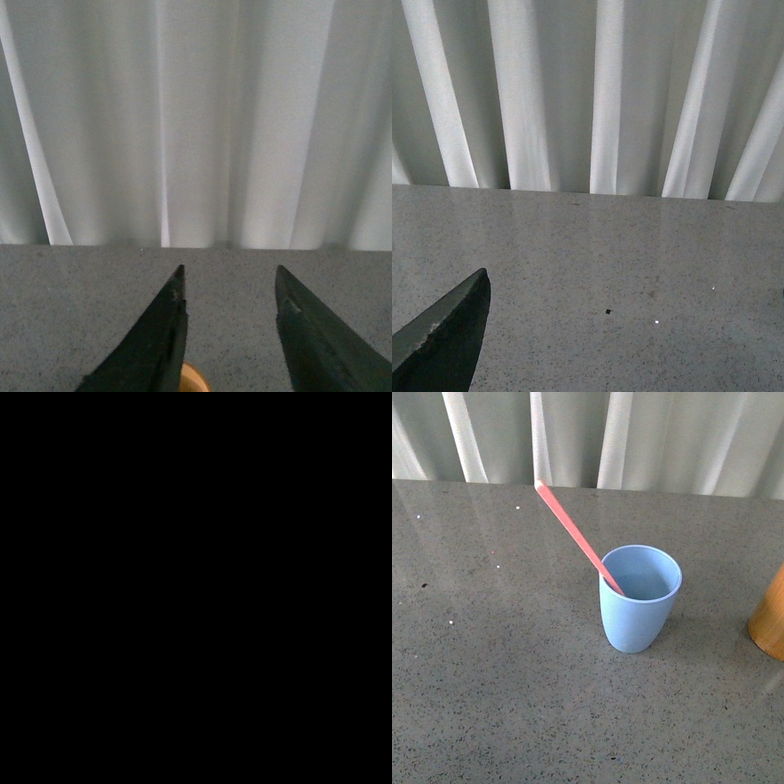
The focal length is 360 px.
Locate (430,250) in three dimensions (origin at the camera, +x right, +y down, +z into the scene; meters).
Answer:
(-0.233, 0.081, 0.528)

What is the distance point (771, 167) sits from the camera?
61.6 cm

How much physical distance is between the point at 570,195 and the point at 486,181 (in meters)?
0.17

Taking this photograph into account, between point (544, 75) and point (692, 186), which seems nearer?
point (544, 75)

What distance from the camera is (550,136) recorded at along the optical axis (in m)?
0.63

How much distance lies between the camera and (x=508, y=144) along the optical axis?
0.64 meters

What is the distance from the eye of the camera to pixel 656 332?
0.39 meters

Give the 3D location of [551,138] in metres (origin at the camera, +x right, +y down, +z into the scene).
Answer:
(-0.064, -0.101, 0.632)

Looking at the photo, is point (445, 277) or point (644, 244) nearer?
point (445, 277)

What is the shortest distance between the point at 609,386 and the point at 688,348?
9.9 cm

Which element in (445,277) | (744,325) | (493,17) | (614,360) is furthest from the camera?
(493,17)

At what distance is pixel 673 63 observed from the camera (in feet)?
1.86

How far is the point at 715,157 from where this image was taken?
61.7cm

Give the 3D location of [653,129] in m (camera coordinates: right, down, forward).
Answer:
(0.116, -0.116, 0.626)

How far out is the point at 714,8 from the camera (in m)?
0.47

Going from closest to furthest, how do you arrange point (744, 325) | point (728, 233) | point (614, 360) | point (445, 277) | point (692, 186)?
point (614, 360) < point (744, 325) < point (445, 277) < point (728, 233) < point (692, 186)

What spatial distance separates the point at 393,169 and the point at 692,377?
0.65m

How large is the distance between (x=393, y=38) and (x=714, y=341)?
2.137ft

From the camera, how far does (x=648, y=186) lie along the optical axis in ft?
2.27

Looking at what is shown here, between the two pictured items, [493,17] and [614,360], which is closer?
[614,360]

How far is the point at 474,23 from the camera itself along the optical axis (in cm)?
56.5

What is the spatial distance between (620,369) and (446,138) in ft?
1.62

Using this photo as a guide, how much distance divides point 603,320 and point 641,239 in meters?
0.17
